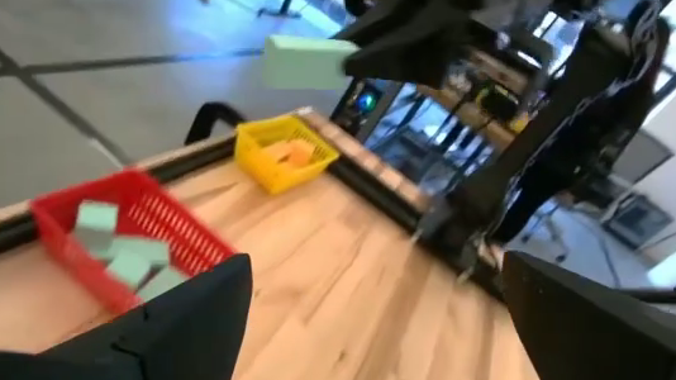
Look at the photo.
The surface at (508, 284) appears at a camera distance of 4.1 inches.
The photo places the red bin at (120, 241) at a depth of 15.8 inches.
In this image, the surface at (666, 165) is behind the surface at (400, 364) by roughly 154.1 inches.
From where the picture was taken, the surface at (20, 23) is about 85.2 inches away.
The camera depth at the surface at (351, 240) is 25.0 inches.
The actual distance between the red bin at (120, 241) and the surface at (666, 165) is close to 217.1 inches.
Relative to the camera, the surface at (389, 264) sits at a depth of 24.9 inches.
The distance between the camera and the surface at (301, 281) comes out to 20.1 inches.
